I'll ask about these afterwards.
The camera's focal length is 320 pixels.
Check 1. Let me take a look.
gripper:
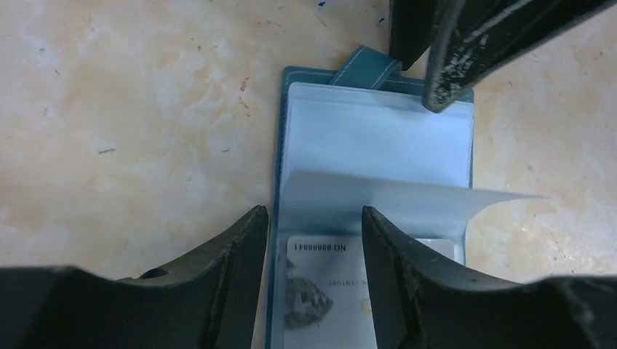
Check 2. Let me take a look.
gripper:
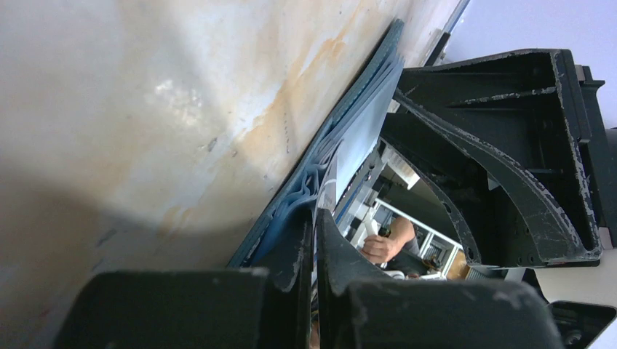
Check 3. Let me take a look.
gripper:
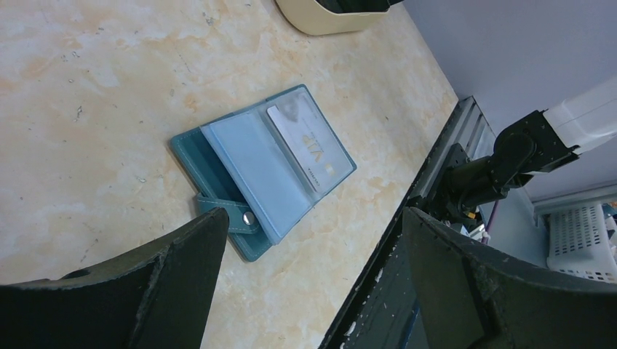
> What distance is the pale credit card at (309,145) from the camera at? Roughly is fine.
About 11 inches
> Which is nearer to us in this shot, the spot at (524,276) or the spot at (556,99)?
The spot at (524,276)
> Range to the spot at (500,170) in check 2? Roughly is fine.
About 6 inches
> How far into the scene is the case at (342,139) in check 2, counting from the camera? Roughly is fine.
About 5 inches
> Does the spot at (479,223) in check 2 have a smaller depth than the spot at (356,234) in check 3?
Yes
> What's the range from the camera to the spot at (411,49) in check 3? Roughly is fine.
About 22 inches
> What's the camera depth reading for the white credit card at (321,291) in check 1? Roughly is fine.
About 6 inches
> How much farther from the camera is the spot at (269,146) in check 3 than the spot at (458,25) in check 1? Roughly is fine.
6 inches
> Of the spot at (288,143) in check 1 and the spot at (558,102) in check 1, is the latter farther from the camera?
Yes
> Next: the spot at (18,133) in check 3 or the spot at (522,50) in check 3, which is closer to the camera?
The spot at (18,133) in check 3
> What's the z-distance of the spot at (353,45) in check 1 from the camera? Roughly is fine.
About 7 inches
